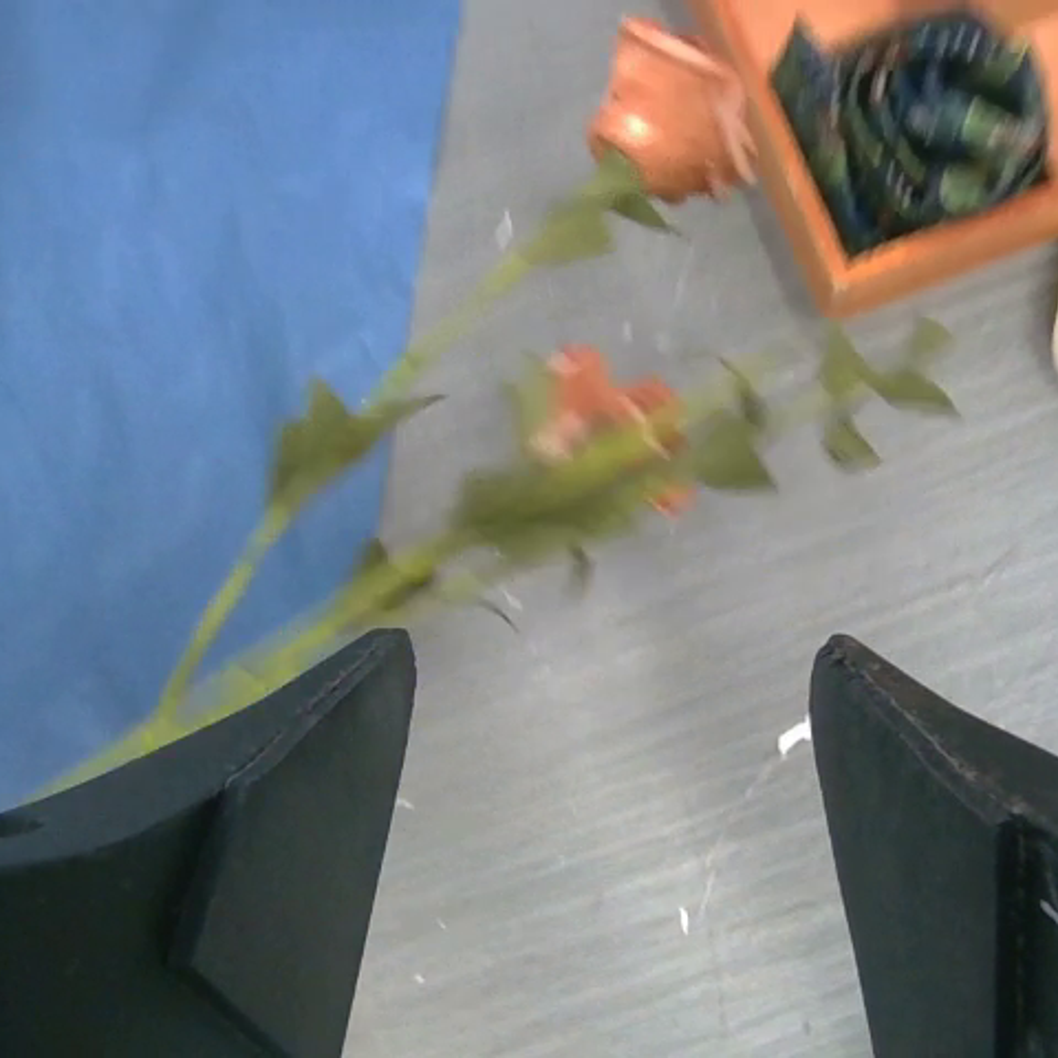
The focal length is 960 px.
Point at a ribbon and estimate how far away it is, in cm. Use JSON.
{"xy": [911, 109], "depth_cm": 32.6}
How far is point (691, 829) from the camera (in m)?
0.38
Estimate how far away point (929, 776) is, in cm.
9.4
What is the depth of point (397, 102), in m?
0.42
